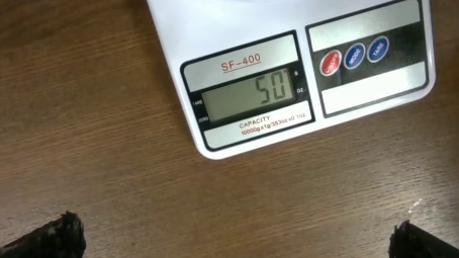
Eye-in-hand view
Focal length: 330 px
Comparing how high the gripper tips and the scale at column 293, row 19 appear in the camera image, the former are lower.
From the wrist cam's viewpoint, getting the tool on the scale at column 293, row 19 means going up.
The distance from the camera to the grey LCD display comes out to 8 inches.
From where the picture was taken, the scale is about 7 inches away.
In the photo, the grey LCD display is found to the right of the gripper.
